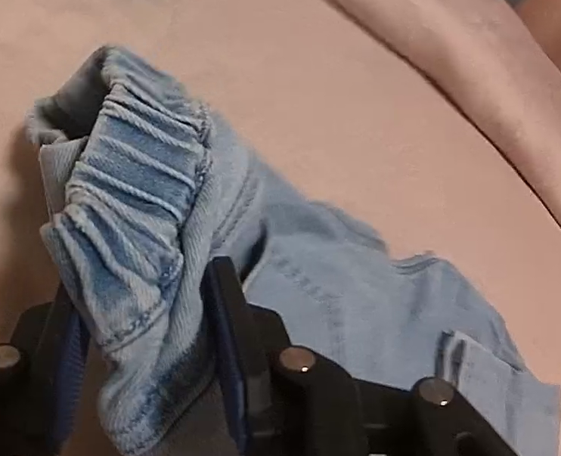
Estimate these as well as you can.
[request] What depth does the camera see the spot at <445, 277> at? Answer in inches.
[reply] 11.9 in
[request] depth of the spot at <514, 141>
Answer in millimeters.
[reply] 586 mm
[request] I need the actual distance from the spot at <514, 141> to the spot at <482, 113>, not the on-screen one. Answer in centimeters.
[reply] 7.0 cm
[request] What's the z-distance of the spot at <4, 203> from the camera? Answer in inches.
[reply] 5.9 in
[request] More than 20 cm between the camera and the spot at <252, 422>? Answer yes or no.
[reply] no
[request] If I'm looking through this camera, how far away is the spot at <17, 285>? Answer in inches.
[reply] 5.5 in
